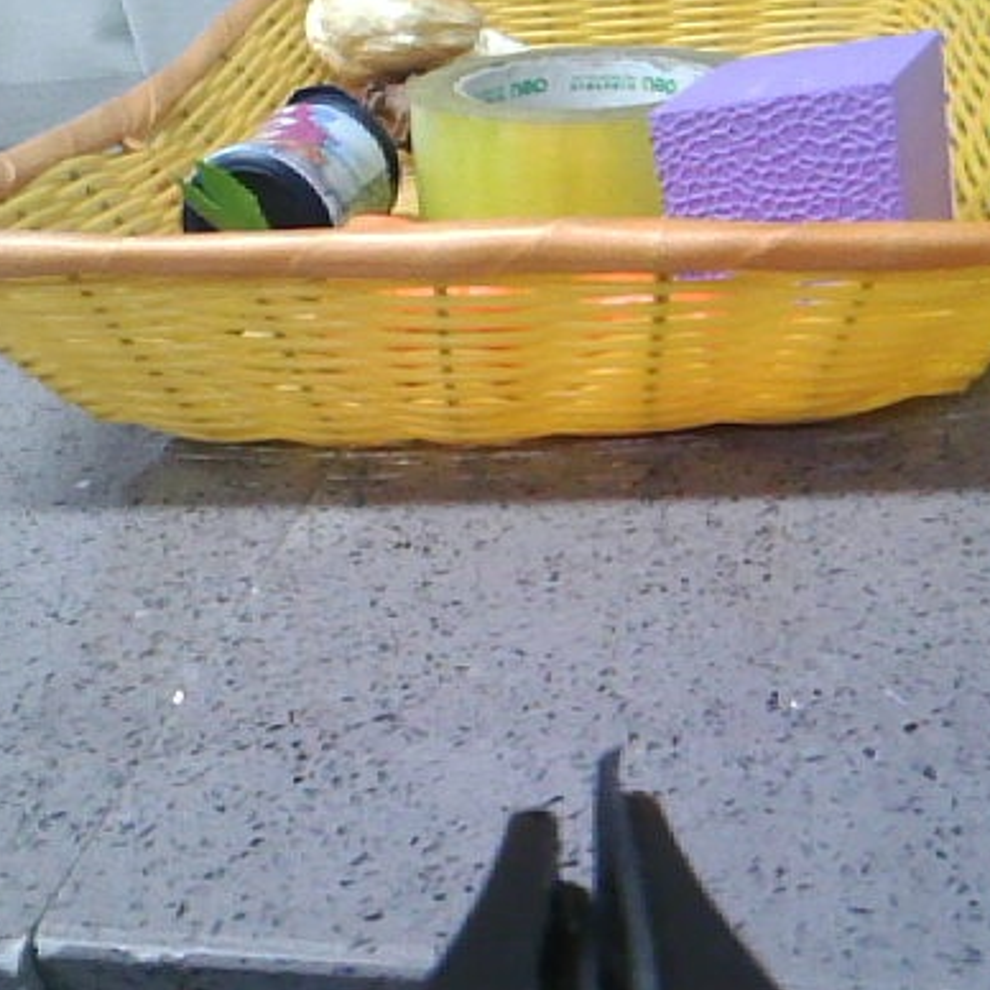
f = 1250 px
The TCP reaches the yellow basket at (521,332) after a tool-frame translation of 1 centimeter to the left, 2 centimeters up and 17 centimeters forward.
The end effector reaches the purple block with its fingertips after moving 5 centimeters to the right, 6 centimeters up and 20 centimeters forward.
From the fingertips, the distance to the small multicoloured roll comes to 30 centimeters.
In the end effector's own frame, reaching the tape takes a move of 1 centimeter to the left, 6 centimeters up and 27 centimeters forward.
